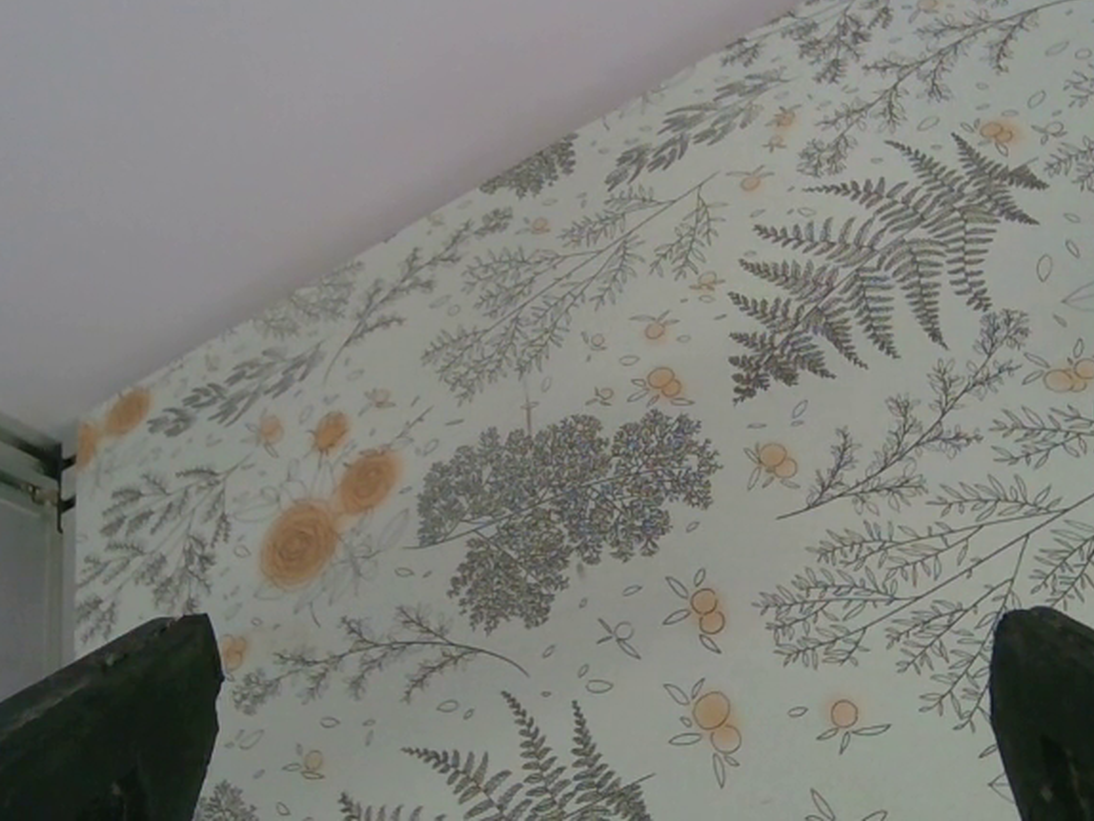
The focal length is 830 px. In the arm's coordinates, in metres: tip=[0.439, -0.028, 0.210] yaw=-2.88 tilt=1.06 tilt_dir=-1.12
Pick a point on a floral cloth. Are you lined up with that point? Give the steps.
Floral cloth: pixel (881, 355)
Where the gripper would land, going straight down: (808, 816)
Gap right in the picture ≈ 0.051 m
Gap up in the picture ≈ 0.157 m
Picture right, in the arm's axes = (cos(yaw), sin(yaw)) = (cos(-2.88), sin(-2.88)) = (-0.966, -0.259)
Picture up, in the arm's axes = (-sin(yaw), cos(yaw)) = (0.259, -0.966)
Move = gap right · picture right + gap up · picture up = 0.051 · (-0.966, -0.259) + 0.157 · (0.259, -0.966) = (-0.009, -0.165) m
Target = tip + move = (0.439, -0.028) + (-0.009, -0.165) = (0.430, -0.193) m
Length of the move = √((-0.009)² + (-0.165)²) = 0.165 m
Lined up (within 0.02 m)? 0.165 ≥ 0.02, so no
